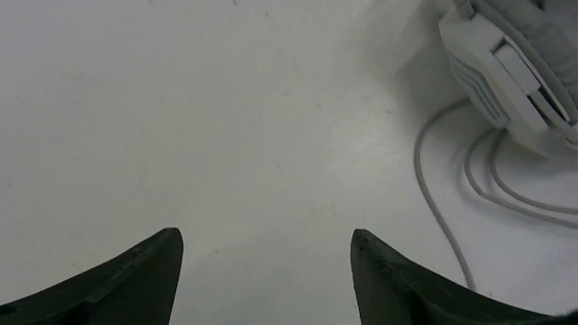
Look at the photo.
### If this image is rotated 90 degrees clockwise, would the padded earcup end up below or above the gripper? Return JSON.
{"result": "below"}

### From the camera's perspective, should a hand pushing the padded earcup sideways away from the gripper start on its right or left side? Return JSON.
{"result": "left"}

